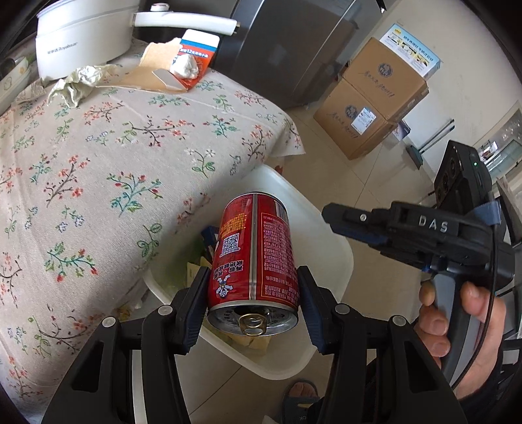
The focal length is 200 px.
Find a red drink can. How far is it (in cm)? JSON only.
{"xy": [256, 258], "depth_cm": 8.9}
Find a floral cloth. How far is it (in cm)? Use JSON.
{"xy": [98, 170], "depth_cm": 14.2}
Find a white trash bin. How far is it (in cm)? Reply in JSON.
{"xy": [339, 248], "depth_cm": 29.1}
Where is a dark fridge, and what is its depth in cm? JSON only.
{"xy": [287, 49], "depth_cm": 43.7}
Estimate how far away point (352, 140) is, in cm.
89.3
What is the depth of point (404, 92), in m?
0.567
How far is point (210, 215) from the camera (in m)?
0.305
